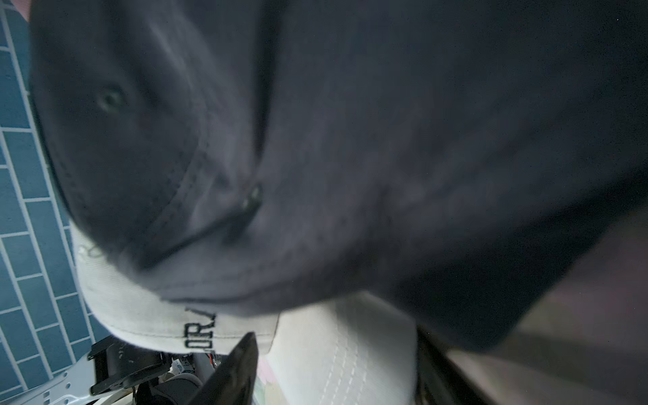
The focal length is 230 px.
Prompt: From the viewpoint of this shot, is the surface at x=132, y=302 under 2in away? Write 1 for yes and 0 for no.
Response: 0

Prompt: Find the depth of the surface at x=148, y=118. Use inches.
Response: 2.4in.

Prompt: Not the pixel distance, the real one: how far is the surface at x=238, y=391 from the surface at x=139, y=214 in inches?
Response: 2.4in.

